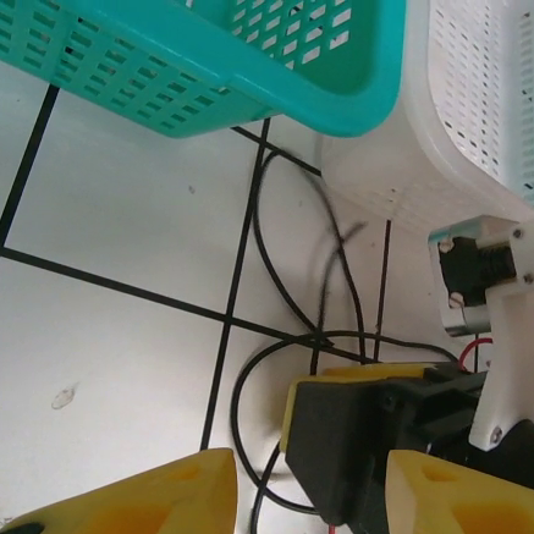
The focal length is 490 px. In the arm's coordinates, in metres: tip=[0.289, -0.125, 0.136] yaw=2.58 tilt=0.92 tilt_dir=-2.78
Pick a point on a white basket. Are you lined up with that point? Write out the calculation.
White basket: at (527, 115)
Going straight down, the gripper lands at: (108, 438)
Offset right in the picture ≈ 0.313 m
Offset up in the picture ≈ 0.256 m
Picture right, in the arm's axes = (cos(yaw), sin(yaw)) = (cos(2.58), sin(2.58)) = (-0.846, 0.533)
Picture up, in the arm's axes = (-sin(yaw), cos(yaw)) = (-0.533, -0.846)
Move = offset right × picture right + offset up × picture up = 0.313 × (-0.846, 0.533) + 0.256 × (-0.533, -0.846) = (-0.401, -0.050) m
New position = tip + move = (0.289, -0.125) + (-0.401, -0.050) = (-0.112, -0.175) m
Length of the move = √((-0.401)² + (-0.050)²) = 0.404 m
Lined up (within 0.02 m)? 0.404 ≥ 0.02, so no
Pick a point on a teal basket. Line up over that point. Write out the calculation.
Teal basket: at (185, 67)
Going straight down, the gripper lands at: (108, 438)
Offset right in the picture ≈ -0.020 m, after correcting for the viewing angle (in raw pixels, the point is right of the landing spot)
Offset up in the picture ≈ 0.097 m
Picture right, in the arm's axes = (cos(yaw), sin(yaw)) = (cos(2.58), sin(2.58)) = (-0.846, 0.533)
Picture up, in the arm's axes = (-sin(yaw), cos(yaw)) = (-0.533, -0.846)
Move = offset right × picture right + offset up × picture up = -0.020 × (-0.846, 0.533) + 0.097 × (-0.533, -0.846) = (-0.035, -0.093) m
New position = tip + move = (0.289, -0.125) + (-0.035, -0.093) = (0.254, -0.218) m
Length of the move = √((-0.035)² + (-0.093)²) = 0.099 m
Lined up before moving (within 0.02 m)? 0.099 ≥ 0.02, so no
